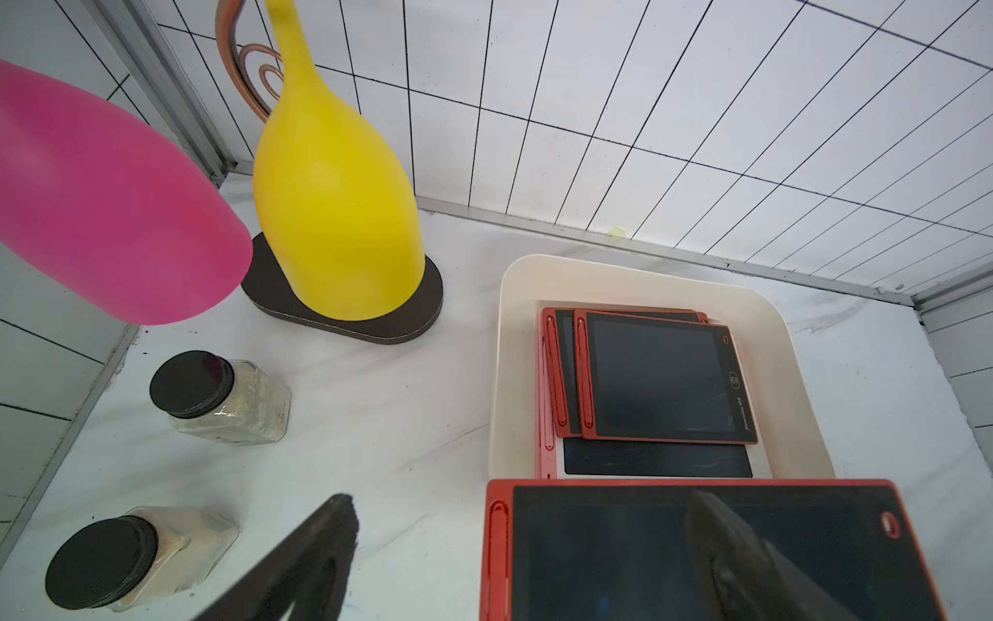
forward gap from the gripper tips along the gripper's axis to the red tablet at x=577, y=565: 41 millimeters
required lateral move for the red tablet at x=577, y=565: Right
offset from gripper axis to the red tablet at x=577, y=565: Right: 33 millimeters, down: 100 millimeters
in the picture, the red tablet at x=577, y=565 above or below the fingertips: Below
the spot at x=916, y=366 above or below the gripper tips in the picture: Above
